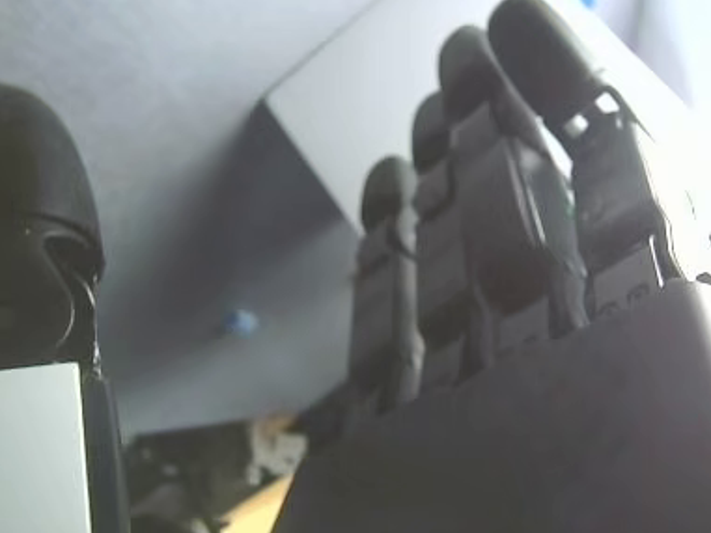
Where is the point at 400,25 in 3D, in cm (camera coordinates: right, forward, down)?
(2.2, 29.8, -11.7)

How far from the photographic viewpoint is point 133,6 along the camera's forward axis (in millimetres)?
242

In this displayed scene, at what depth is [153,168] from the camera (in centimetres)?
32.2

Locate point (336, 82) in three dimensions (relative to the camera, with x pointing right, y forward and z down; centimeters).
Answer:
(-0.9, 30.5, -9.0)

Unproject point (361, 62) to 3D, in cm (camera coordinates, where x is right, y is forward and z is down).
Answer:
(0.3, 30.2, -10.0)

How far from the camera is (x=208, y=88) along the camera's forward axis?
29.6cm

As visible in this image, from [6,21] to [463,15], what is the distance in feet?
0.61

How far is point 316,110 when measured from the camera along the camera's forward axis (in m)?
0.31

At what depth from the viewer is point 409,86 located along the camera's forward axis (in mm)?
290

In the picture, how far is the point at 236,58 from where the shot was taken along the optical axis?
290 mm

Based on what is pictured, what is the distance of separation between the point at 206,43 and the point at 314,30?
55 mm

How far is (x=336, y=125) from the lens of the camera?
30.0cm

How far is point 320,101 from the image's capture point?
30.6 centimetres

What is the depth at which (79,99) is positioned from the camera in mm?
264
